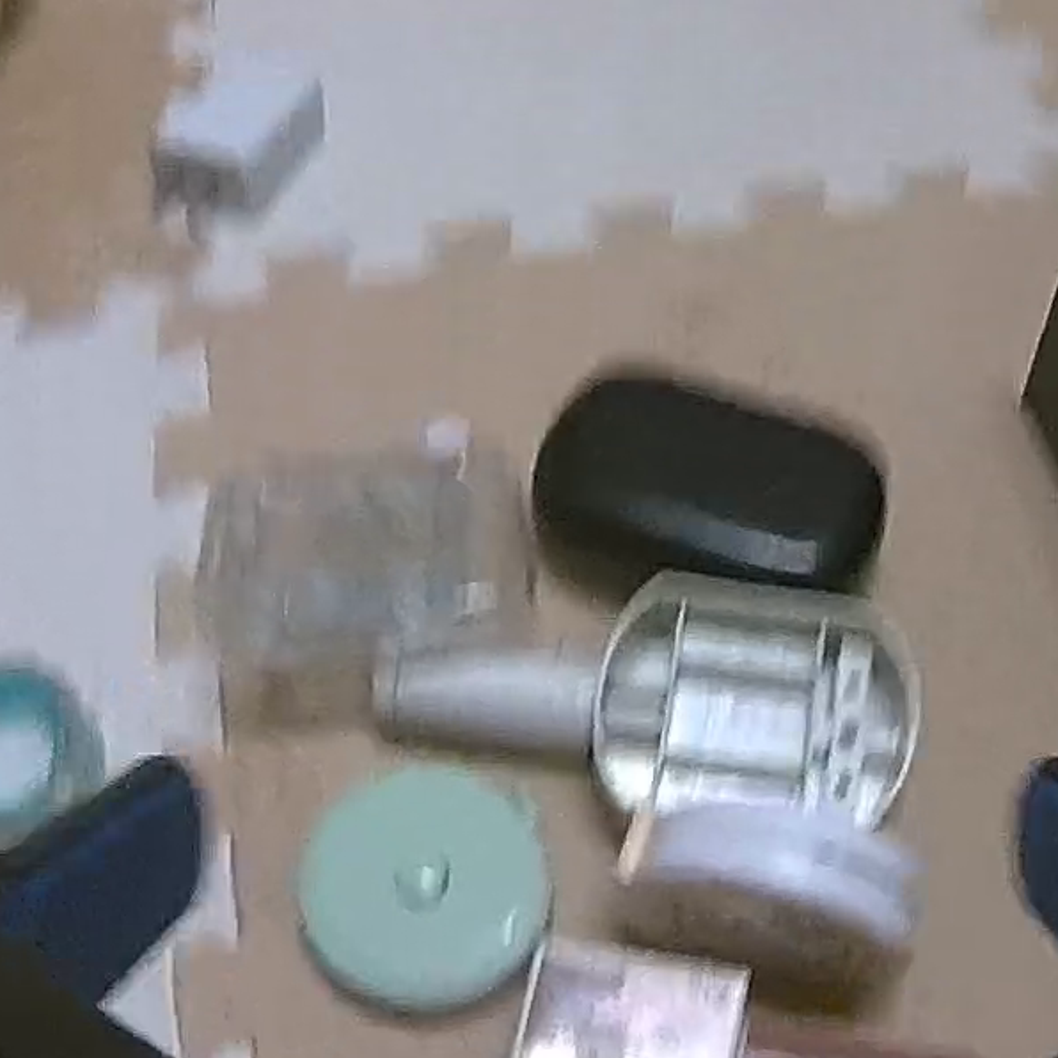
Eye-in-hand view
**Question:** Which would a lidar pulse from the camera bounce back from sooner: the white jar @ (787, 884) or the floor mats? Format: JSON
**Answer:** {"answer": "the white jar"}

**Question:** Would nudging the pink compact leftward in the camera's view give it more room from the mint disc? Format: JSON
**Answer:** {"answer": "no"}

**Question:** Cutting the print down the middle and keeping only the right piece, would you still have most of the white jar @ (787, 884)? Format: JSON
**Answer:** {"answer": "yes"}

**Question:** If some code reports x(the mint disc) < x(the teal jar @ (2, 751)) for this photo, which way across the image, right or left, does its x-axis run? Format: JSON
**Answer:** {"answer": "left"}

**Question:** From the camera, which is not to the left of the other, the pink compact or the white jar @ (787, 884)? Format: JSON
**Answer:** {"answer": "the white jar"}

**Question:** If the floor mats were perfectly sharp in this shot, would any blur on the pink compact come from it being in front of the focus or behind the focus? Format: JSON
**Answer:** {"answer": "in front of the focus"}

